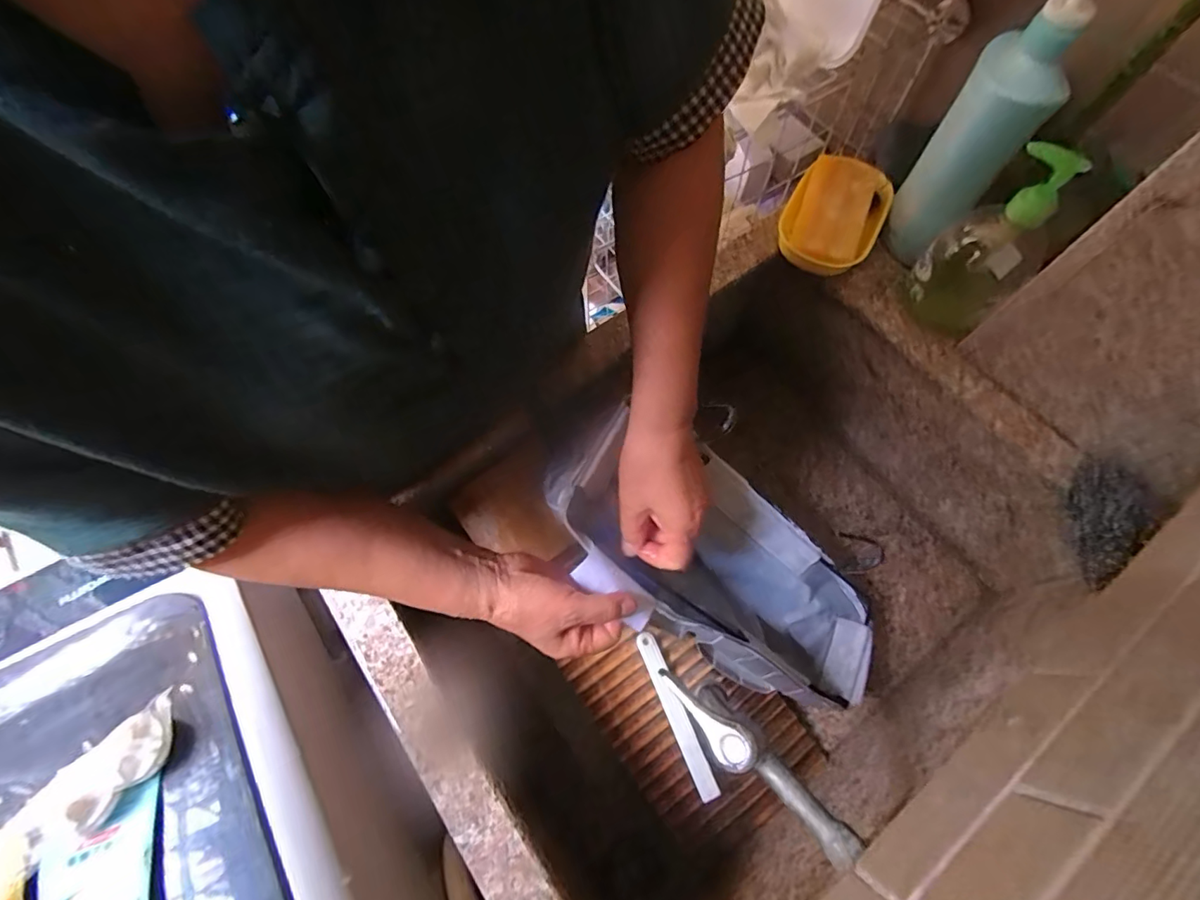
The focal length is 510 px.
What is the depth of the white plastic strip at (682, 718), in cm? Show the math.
Opposite edges: (642, 632), (712, 800)
True size ≈ 18.7 cm
Size in pixels = √((712 − 642)² + (800 − 632)²) = 182 px
Distance from the camera = focal length × true size ÷ size in pixels = 510 × 18.7 ÷ 182 = 52.4 cm
